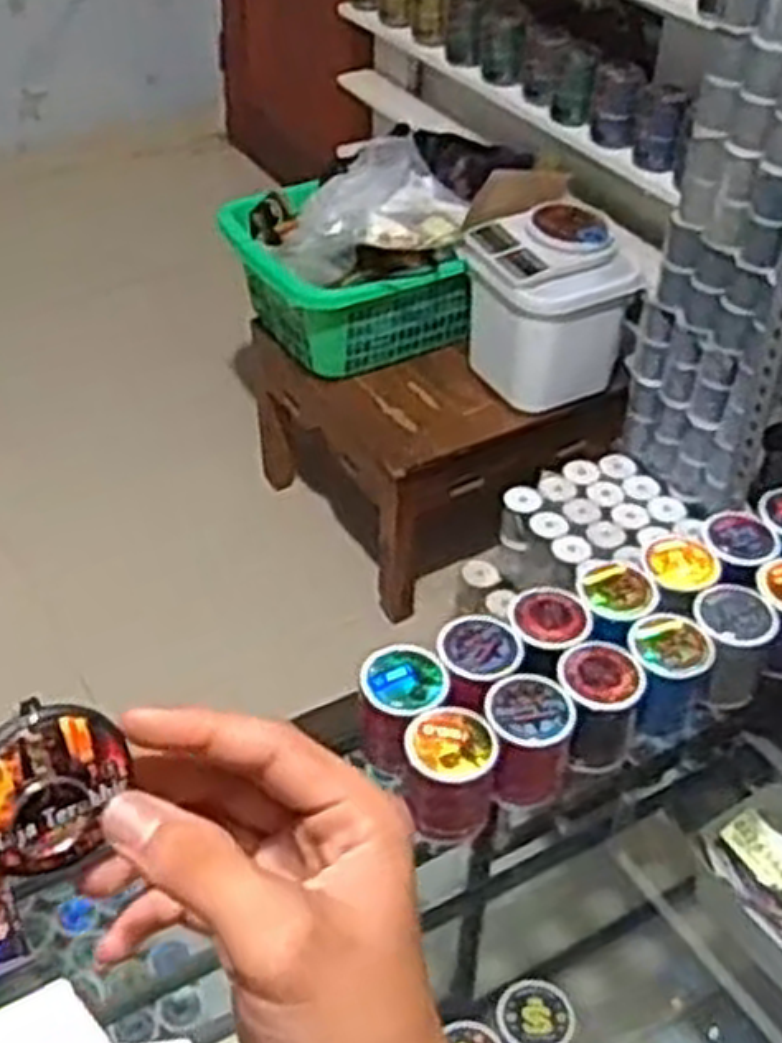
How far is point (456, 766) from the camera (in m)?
0.727
